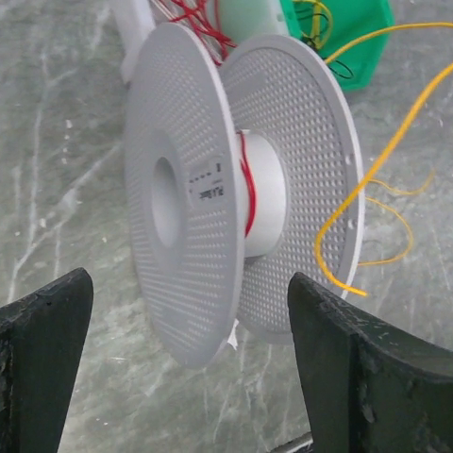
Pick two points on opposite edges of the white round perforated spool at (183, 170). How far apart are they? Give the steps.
Physical span ≈ 17.2 cm
Endpoints: (170, 23), (202, 365)
Span in the image = √((202 − 170)² + (365 − 23)²) = 343 px
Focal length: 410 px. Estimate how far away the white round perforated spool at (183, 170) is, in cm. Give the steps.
Distance from the camera = focal length × physical span ÷ span in the image = 410 × 17.2 ÷ 343 = 20.6 cm
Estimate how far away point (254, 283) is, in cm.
28.2
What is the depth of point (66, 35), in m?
0.334
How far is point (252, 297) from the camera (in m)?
0.286
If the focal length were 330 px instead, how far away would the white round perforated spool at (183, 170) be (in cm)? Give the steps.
Distance from the camera = focal length × physical span ÷ span in the image = 330 × 17.2 ÷ 343 = 16.5 cm
